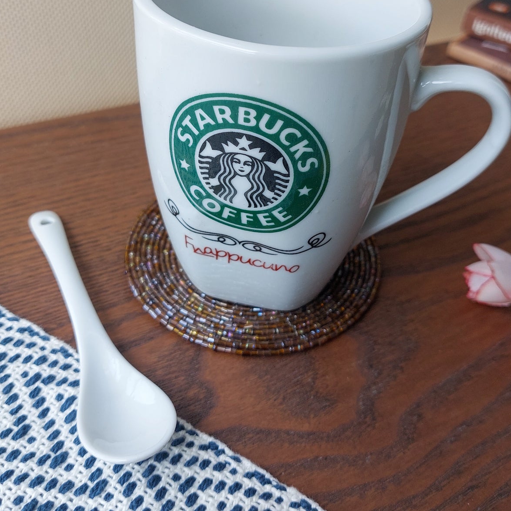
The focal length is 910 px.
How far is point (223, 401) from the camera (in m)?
0.30
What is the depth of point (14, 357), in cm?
30.5
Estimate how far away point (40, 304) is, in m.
0.33
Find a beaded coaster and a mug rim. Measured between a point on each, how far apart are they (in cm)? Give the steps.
Beaded coaster: pixel (245, 319), depth ≈ 33.1 cm
Mug rim: pixel (279, 49), depth ≈ 26.6 cm
Gap in the image plane ≈ 8.9 cm
Depth gap = 33.1 − 26.6 = 6.5 cm
Distance = √(gap in the image plane² + depth gap²) = √(8.9² + 6.5²) = 11.0 cm
